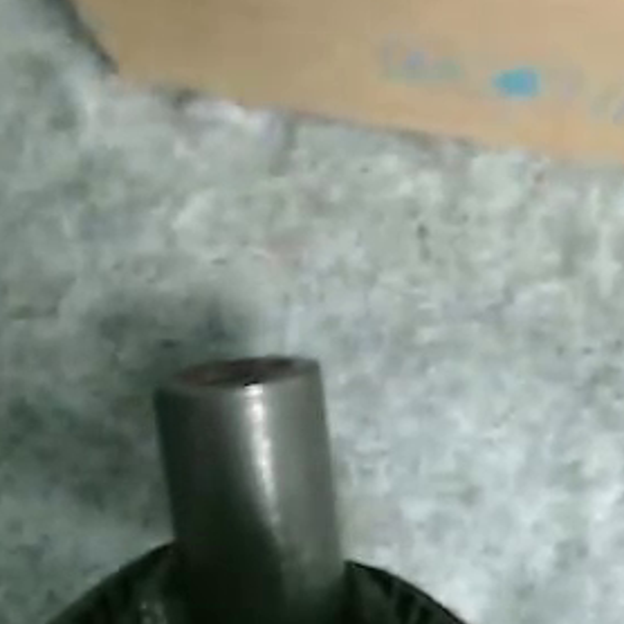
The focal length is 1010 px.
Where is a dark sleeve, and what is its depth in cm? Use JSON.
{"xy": [245, 503], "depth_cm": 10.5}
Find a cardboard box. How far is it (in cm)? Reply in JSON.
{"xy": [589, 32], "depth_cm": 9.0}
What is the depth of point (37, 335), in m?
0.128
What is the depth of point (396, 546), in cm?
12.9
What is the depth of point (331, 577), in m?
0.111
